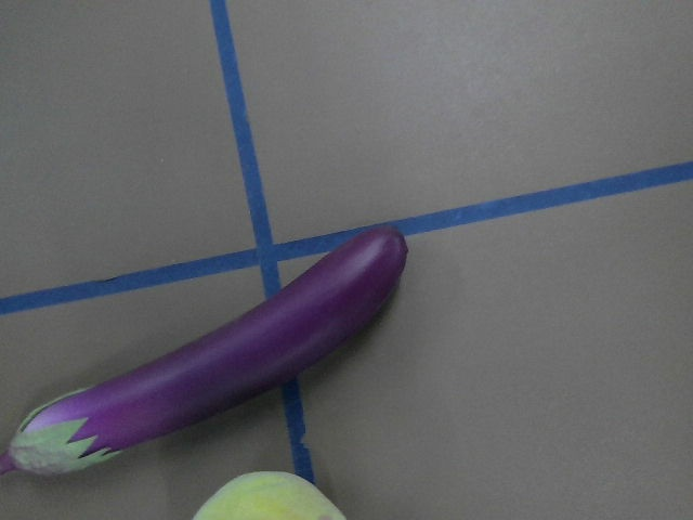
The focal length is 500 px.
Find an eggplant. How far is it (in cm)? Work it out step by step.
Position in the image: (263, 349)
Endpoints: (24, 469), (404, 264)
Size in the image = sqrt((404 - 24)**2 + (469 - 264)**2) = 432 px
Physical size ~ 21.8 cm
Distance = focal length * physical size / size in the image = 500 * 21.8 / 432 = 25.2 cm
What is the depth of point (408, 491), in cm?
26.3
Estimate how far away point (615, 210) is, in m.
0.272
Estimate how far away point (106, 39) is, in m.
0.311
